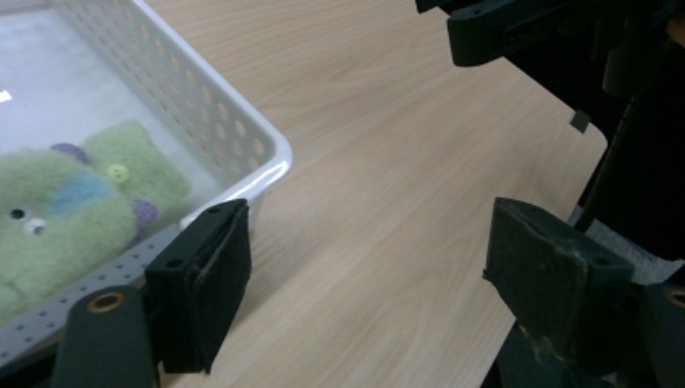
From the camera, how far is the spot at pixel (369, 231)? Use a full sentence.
The camera sees the spot at pixel (369, 231) at a depth of 261 millimeters.
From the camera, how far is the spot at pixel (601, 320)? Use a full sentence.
The camera sees the spot at pixel (601, 320) at a depth of 64 millimeters.
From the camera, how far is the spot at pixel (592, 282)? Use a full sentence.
The camera sees the spot at pixel (592, 282) at a depth of 62 millimeters.
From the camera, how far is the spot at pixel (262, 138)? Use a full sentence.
The camera sees the spot at pixel (262, 138) at a depth of 178 millimeters.
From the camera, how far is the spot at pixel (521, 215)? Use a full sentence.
The camera sees the spot at pixel (521, 215) at a depth of 84 millimeters.
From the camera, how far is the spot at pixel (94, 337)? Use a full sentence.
The camera sees the spot at pixel (94, 337) at a depth of 56 millimeters.
